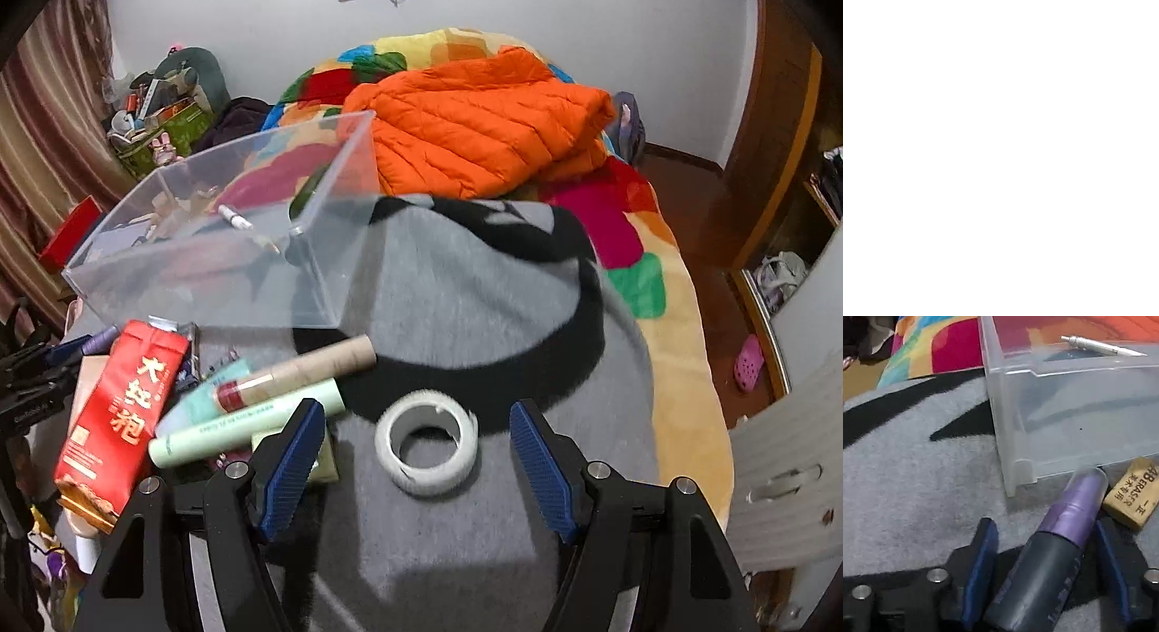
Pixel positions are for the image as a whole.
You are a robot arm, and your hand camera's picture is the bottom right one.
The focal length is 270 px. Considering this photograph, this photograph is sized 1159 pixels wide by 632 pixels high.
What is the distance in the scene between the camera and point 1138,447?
13.5 centimetres

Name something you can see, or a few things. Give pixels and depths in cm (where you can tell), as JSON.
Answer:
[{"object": "grey blanket", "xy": [896, 508], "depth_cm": 13.9}, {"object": "eraser", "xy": [1138, 497], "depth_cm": 11.9}, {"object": "silver pen", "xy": [1103, 346], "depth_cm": 20.5}, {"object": "clear plastic box", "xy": [1134, 421]}]

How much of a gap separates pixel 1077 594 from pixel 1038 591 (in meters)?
0.029

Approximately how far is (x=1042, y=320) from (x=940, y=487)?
17.2cm

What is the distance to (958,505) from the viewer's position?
13.7cm

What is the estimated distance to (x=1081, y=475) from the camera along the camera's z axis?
12.8 centimetres

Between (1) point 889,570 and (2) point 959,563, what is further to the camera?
(1) point 889,570

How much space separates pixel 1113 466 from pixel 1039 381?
0.083 meters

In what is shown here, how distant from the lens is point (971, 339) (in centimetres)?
35.4

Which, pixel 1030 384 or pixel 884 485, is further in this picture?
pixel 884 485

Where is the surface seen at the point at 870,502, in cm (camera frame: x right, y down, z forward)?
(-7.9, 1.7, 14.5)

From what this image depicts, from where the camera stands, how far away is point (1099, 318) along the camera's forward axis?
20.8cm

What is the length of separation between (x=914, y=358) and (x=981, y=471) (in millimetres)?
321

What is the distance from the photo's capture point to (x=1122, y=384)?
92 mm

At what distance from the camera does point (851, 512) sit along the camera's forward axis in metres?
0.143

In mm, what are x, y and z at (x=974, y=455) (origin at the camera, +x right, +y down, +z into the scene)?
(-15, -11, 150)

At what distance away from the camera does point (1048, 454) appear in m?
0.124

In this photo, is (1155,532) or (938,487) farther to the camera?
(938,487)
